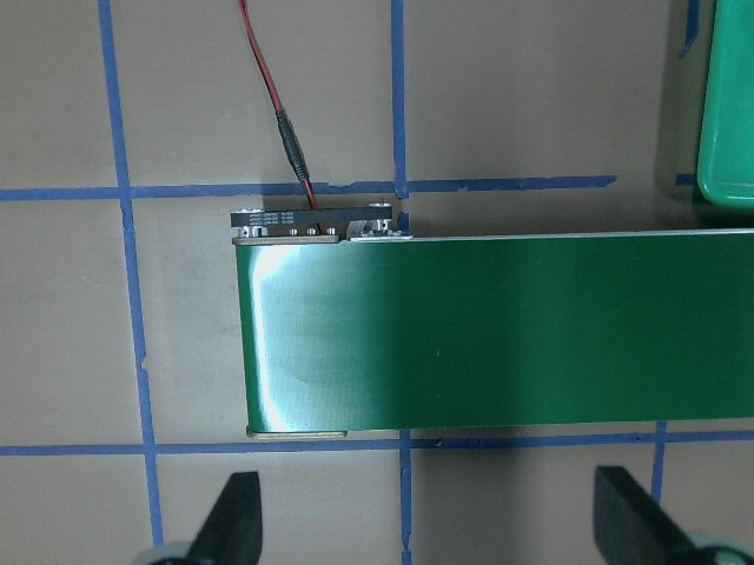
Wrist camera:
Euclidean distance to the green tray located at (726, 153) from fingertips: 0.448 m.
